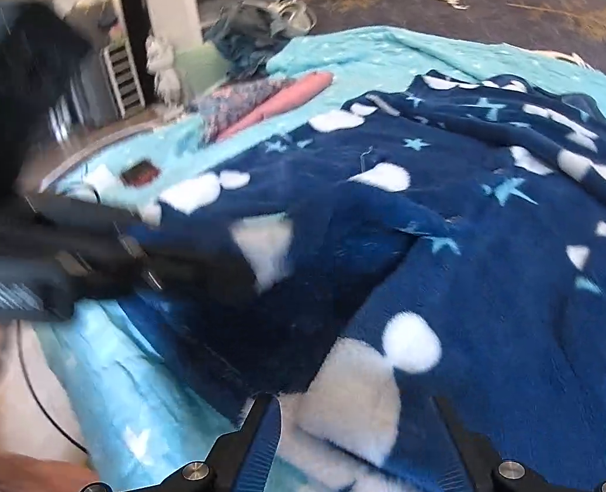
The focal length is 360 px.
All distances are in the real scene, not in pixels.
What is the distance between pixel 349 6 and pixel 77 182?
116.1cm

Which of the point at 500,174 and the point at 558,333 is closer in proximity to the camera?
the point at 558,333

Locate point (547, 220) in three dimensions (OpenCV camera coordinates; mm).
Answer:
(156, -23, 196)

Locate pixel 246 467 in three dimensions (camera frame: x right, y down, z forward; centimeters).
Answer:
(-1.5, 5.3, 7.5)

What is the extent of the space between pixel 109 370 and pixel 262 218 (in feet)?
0.430

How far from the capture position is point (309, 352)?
159mm

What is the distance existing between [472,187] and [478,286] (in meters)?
0.087

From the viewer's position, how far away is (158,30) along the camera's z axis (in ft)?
9.038

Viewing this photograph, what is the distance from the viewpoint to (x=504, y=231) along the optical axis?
19.3cm

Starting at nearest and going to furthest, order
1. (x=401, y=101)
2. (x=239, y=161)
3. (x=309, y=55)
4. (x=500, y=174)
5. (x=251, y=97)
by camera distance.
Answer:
1. (x=500, y=174)
2. (x=239, y=161)
3. (x=401, y=101)
4. (x=251, y=97)
5. (x=309, y=55)

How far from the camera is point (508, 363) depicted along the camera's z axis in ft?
0.417

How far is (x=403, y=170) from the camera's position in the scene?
267 mm

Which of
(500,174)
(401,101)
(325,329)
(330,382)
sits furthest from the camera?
(401,101)

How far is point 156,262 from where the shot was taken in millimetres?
123

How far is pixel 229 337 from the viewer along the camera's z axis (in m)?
0.174

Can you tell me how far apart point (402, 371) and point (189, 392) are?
0.350 feet

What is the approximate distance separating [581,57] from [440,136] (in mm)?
841

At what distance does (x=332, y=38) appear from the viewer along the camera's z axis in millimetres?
1182

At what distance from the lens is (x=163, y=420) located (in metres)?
0.158

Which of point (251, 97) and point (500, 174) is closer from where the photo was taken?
point (500, 174)

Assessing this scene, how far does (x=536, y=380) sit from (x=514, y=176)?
6.90 inches

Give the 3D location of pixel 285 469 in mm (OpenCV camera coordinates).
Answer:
(-10, 89, 125)

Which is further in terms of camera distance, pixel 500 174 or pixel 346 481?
pixel 500 174
